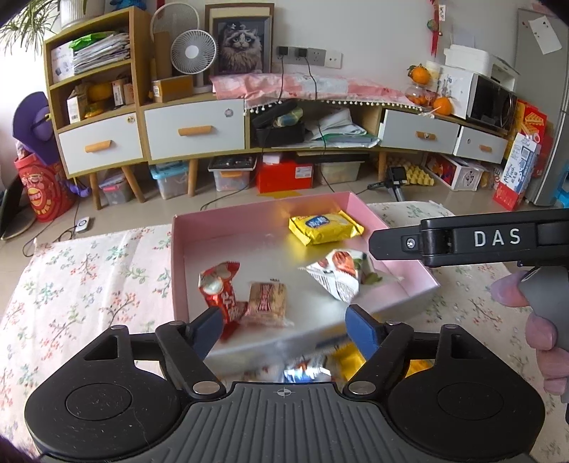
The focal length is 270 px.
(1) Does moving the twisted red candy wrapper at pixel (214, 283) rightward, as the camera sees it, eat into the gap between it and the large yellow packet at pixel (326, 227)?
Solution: yes
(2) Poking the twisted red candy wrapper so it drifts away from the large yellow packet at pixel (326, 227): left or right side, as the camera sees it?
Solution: right
